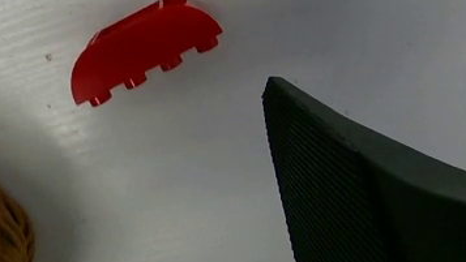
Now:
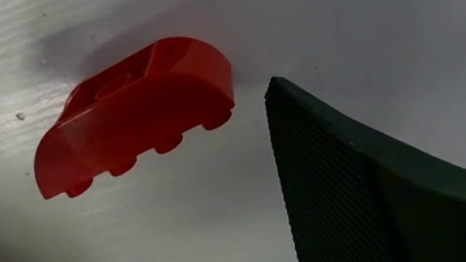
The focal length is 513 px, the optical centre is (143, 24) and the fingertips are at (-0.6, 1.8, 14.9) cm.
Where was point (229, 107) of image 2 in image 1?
[217, 33]
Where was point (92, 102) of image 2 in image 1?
[116, 32]
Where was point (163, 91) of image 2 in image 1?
[168, 21]
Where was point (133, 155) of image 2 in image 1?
[143, 72]
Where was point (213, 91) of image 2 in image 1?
[206, 19]
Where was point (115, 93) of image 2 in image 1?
[132, 24]
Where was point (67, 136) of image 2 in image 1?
[94, 55]
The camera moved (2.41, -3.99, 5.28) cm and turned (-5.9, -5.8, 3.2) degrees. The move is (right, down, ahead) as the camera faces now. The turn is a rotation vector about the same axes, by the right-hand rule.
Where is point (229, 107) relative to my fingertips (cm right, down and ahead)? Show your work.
Same point in image 1: (217, 33)
Lens distortion: small
Corrected for the turn = (217, 33) rotated by (5.9, 5.8, -3.2) degrees = (270, -26)
Shift in y = -26 − 107 = -133 px
Pixels from centre = -26 − 24 = -50 px
Depth = (focal length × move down − pixels from centre × move ahead) ÷ shift = (513 × (-3.99) − (-50) × 5.28) ÷ (-133) = (-2046.87 − (-264)) ÷ (-133) = -1782.87 ÷ (-133) = 13.4 cm
Right of the camera = (x − centre x) × depth ÷ focal length = (229 − 143) × 13.4 ÷ 513 = 2.2 cm
Down from the camera = (y − centre y) × depth ÷ focal length = (107 − 24) × 13.4 ÷ 513 = 2.2 cm
From the fingertips = (right, down, depth) − fingertips = (2.2, 2.2, 13.4) − (-0.6, 1.8, 14.9) = (2.8, 0.4, -1.5) cm
Would the fingertips close on that exact spot? maybe
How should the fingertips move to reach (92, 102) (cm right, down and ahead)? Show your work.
Same point in image 1: (116, 32)
Lens distortion: small
Corrected for the turn = (116, 32) rotated by (5.9, 5.8, -3.2) degrees = (167, -21)
Shift in y = -21 − 102 = -123 px
Pixels from centre = -21 − 24 = -45 px
Depth = (focal length × move down − pixels from centre × move ahead) ÷ shift = (513 × (-3.99) − (-45) × 5.28) ÷ (-123) = (-2046.87 − (-237.6)) ÷ (-123) = -1809.27 ÷ (-123) = 14.7 cm
Right of the camera = (x − centre x) × depth ÷ focal length = (92 − 143) × 14.7 ÷ 513 = -1.5 cm
Down from the camera = (y − centre y) × depth ÷ focal length = (102 − 24) × 14.7 ÷ 513 = 2.2 cm
From the fingertips = (right, down, depth) − fingertips = (-1.5, 2.2, 14.7) − (-0.6, 1.8, 14.9) = (-0.9, 0.4, -0.2) cm
Would the fingertips close on that exact spot? yes
